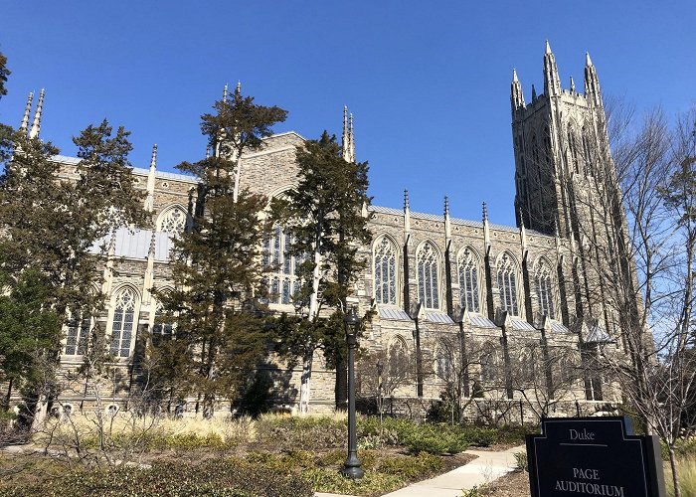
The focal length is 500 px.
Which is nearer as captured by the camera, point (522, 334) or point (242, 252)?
point (242, 252)

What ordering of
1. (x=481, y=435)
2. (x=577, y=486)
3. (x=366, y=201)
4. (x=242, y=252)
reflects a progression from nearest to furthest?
1. (x=577, y=486)
2. (x=481, y=435)
3. (x=242, y=252)
4. (x=366, y=201)

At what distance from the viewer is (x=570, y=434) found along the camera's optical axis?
527cm

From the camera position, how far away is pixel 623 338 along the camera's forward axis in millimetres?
11109

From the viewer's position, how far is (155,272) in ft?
88.4

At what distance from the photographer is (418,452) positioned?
572 inches

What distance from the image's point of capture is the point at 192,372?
64.5 ft

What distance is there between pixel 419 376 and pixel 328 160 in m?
13.1

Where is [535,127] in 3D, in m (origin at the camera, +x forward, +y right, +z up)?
(54.88, 20.57, 13.26)

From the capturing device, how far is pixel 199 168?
25531 millimetres

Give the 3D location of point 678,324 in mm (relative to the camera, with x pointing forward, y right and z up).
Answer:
(9977, 6597, -1518)

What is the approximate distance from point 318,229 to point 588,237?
15.6 metres

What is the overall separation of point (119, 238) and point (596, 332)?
2731 cm

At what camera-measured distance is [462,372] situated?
23.2 metres

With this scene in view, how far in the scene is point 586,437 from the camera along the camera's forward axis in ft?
16.7

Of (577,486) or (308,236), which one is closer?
(577,486)

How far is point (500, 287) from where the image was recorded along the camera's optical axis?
135 ft

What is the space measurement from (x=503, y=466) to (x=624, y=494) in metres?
9.37

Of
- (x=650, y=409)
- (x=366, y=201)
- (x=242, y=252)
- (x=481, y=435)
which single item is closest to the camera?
(x=650, y=409)

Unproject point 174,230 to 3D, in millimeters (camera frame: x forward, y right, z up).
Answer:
(31172, -10817, 1147)

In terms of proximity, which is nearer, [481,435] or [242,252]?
[481,435]

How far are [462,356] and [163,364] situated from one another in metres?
15.3

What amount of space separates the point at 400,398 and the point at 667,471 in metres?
16.9
